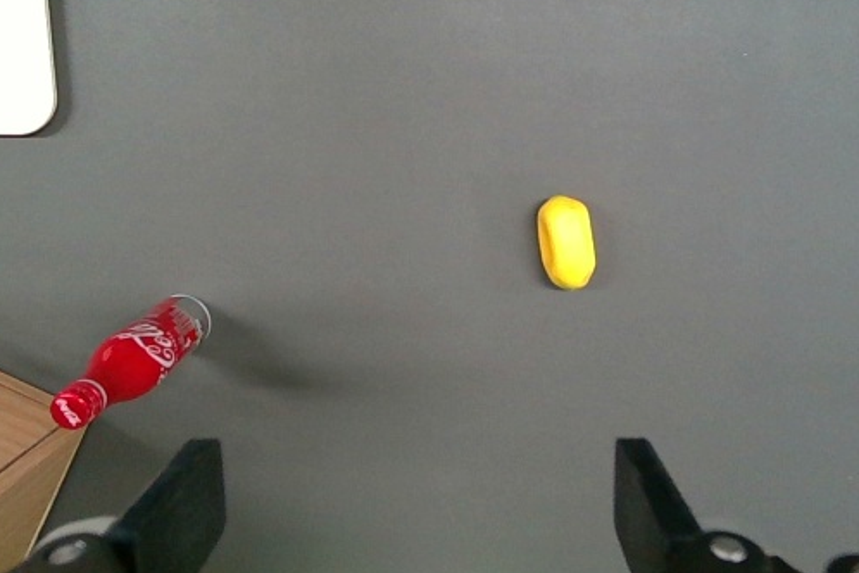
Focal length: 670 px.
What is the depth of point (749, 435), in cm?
64.2
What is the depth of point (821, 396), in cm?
63.6
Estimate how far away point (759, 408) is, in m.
0.637
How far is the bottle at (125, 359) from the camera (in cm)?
51.5
